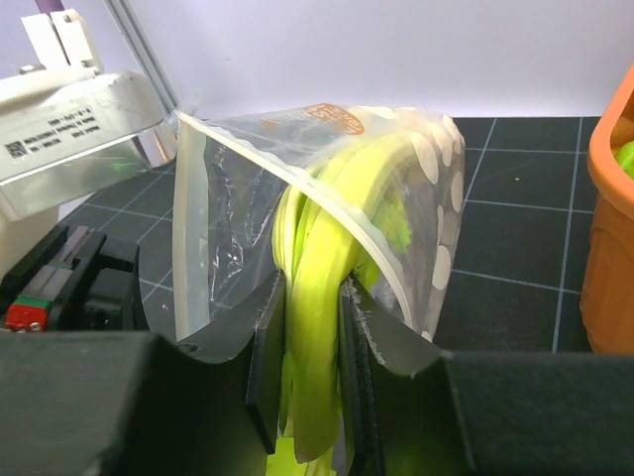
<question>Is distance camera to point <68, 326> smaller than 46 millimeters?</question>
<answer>no</answer>
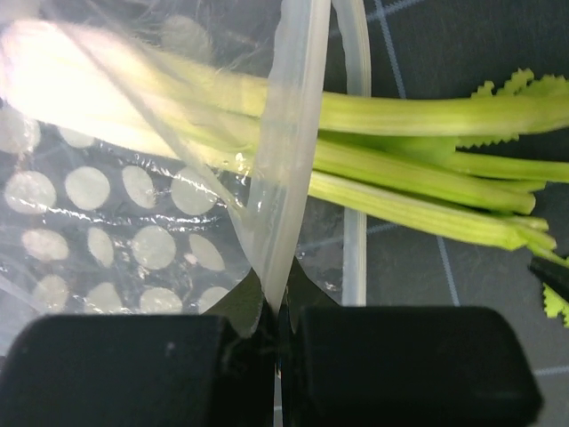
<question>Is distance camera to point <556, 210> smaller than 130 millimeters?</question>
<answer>no</answer>
